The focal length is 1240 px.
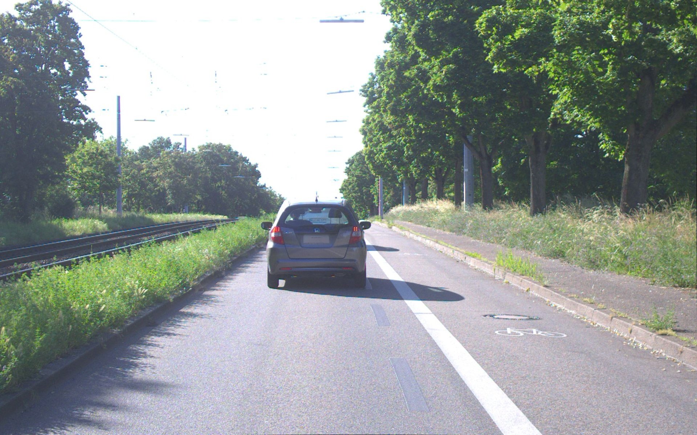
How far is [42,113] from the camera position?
238 ft

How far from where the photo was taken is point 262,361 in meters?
11.3

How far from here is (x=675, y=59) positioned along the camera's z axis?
89.7 ft

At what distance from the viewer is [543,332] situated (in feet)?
46.7

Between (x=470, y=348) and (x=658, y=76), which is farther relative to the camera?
(x=658, y=76)

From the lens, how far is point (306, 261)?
64.6 feet

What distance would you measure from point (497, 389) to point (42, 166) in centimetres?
6626

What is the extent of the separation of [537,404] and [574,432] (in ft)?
3.62

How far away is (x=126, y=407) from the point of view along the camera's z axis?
8.93 meters

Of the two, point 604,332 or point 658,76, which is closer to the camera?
point 604,332

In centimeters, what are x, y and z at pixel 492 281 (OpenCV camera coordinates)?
(269, 125, 2282)

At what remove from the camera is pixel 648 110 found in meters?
27.4

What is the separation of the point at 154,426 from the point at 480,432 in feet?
6.98

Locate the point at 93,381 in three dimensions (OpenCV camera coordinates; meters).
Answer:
(-2.09, 1.39, 10.26)

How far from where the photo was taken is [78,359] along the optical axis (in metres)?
10.6

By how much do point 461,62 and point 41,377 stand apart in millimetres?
29513

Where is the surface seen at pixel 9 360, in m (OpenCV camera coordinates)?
(-2.37, 1.03, 8.76)

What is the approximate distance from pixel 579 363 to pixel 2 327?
208 inches

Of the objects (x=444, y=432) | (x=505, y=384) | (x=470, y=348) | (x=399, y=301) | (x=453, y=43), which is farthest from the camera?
(x=453, y=43)

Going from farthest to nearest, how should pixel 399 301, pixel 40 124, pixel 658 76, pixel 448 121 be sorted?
1. pixel 40 124
2. pixel 448 121
3. pixel 658 76
4. pixel 399 301

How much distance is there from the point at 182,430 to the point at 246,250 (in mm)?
21700

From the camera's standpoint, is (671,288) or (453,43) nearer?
(671,288)

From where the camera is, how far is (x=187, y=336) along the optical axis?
530 inches
